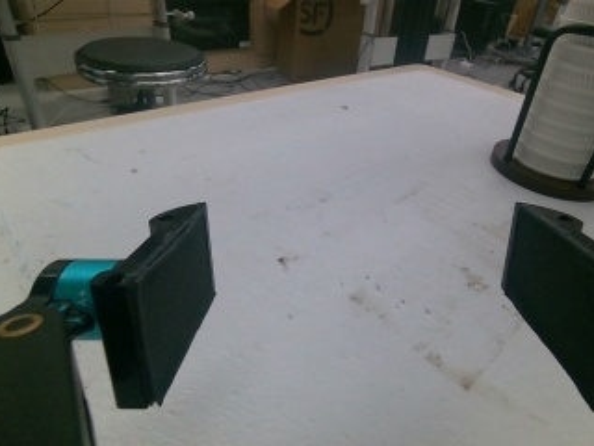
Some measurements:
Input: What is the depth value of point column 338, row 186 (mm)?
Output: 324 mm.
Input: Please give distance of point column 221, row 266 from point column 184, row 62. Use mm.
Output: 939 mm.
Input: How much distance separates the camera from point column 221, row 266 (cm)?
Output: 23.9 cm.
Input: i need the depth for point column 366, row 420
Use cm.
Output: 16.6 cm.
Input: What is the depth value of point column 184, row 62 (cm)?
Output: 103.8 cm.
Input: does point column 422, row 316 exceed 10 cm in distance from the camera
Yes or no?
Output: Yes.
